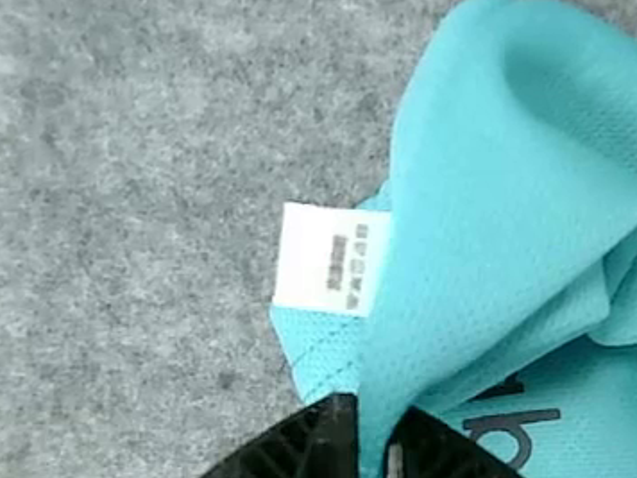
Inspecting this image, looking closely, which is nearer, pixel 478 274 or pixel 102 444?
pixel 478 274

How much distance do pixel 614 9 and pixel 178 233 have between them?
9.2 centimetres

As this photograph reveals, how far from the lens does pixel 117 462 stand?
6.39 inches

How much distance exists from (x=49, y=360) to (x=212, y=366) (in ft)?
0.101

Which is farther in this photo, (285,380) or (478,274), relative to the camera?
(285,380)

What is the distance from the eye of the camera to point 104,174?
0.158 m

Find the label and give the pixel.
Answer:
(333, 255)

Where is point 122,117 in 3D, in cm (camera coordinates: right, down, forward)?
(-3.6, -2.2, 15.7)

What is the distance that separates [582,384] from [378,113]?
62 mm

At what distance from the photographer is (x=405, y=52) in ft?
0.501

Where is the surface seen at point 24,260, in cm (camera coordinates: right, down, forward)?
(-5.5, 0.4, 16.0)

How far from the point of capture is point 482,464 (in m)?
0.111

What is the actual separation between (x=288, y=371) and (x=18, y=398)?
52 millimetres

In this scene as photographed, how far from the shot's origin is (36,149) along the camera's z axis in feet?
0.519

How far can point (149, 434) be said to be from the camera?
0.162m

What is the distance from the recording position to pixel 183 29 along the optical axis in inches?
6.10

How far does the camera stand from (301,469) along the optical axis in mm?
112
